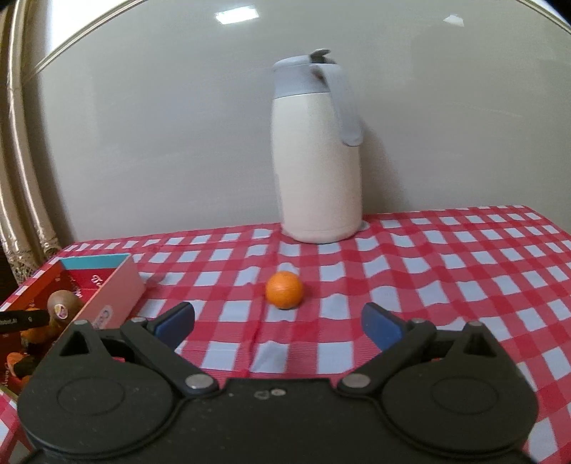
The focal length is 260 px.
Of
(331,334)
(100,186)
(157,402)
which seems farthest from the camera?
(100,186)

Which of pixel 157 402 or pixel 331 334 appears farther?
pixel 331 334

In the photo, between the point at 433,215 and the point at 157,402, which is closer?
the point at 157,402

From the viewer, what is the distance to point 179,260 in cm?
40.0

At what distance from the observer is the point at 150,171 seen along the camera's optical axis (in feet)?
1.67

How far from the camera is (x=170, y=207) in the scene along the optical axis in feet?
1.77

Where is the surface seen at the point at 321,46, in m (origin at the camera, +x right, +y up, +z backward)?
(0.076, 0.343, -0.370)

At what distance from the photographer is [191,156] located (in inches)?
19.14

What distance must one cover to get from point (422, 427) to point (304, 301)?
0.785 feet

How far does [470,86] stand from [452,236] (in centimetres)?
31.7

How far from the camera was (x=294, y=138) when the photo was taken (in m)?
0.33

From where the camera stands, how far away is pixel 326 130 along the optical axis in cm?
31.2

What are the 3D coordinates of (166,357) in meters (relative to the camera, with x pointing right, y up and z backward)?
(-0.031, -0.032, -0.065)

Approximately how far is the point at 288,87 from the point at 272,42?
17.0 cm

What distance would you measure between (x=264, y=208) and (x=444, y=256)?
33.7 centimetres

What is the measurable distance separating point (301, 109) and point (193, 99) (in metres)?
0.25

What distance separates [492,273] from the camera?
0.25 meters

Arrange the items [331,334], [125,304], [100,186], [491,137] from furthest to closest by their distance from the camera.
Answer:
[100,186] > [491,137] > [125,304] > [331,334]

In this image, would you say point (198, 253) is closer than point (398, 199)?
Yes

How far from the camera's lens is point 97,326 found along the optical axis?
221 millimetres

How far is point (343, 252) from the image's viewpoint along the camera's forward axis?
0.35 m

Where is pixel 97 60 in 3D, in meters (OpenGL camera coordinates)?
(-0.416, 0.419, -0.394)

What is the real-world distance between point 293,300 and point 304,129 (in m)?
0.21
